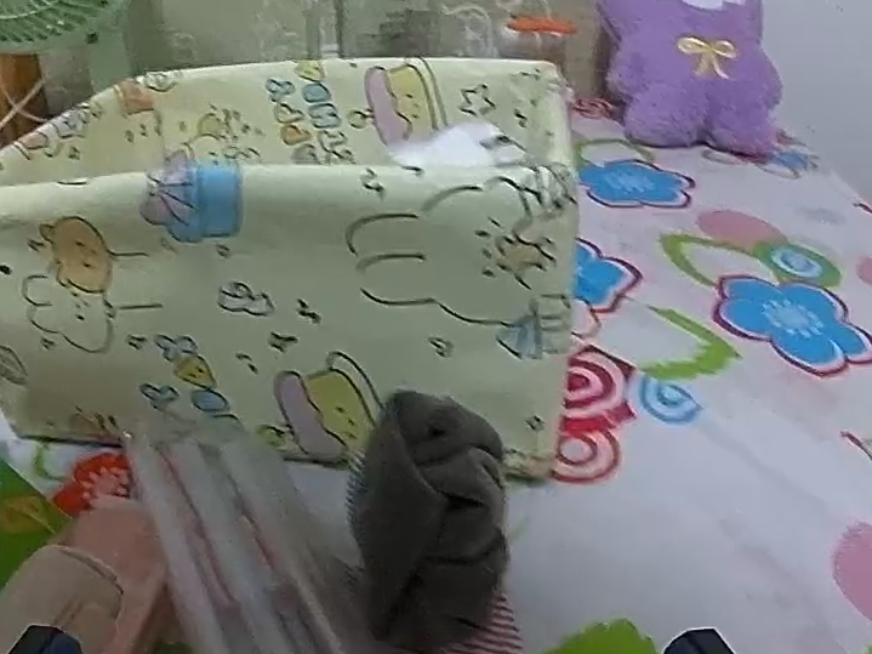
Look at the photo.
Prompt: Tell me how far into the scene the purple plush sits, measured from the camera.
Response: 45.8 cm

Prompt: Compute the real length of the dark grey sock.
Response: 5.8 cm

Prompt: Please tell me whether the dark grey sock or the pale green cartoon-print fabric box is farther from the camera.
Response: The pale green cartoon-print fabric box

